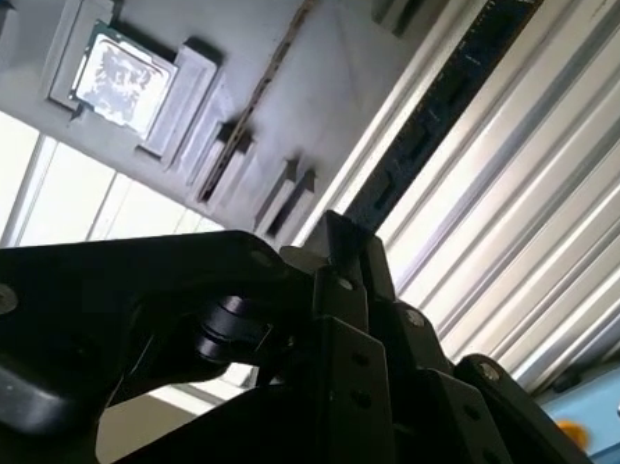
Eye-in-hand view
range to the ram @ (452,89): 0.14 m.
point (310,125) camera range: 0.26 m.
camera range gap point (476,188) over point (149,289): 0.20 m.
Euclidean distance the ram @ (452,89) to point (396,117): 0.13 m.
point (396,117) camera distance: 0.27 m.
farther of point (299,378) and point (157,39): Point (157,39).
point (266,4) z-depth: 0.24 m.
